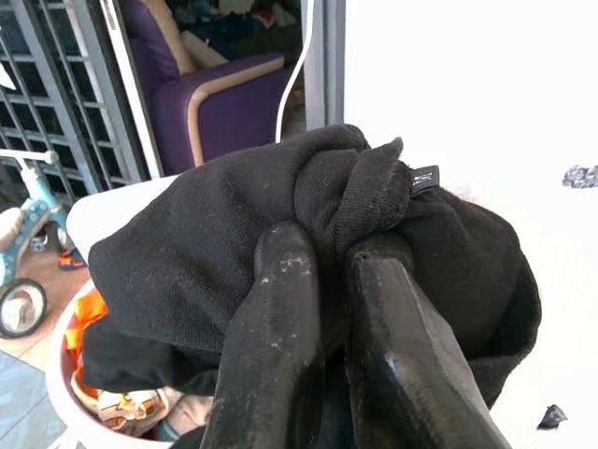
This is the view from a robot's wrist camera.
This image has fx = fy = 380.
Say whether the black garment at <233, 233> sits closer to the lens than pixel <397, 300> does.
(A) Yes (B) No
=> (B) No
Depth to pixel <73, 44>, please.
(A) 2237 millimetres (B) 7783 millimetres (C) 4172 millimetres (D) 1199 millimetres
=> (D) 1199 millimetres
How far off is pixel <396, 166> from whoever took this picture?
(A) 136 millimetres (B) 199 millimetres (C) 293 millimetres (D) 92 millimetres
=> (D) 92 millimetres
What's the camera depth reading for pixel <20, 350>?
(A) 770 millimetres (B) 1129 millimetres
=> (B) 1129 millimetres
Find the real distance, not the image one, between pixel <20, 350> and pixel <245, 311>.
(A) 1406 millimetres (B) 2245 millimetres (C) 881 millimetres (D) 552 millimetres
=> (A) 1406 millimetres
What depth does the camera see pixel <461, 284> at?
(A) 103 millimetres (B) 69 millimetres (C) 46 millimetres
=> (A) 103 millimetres
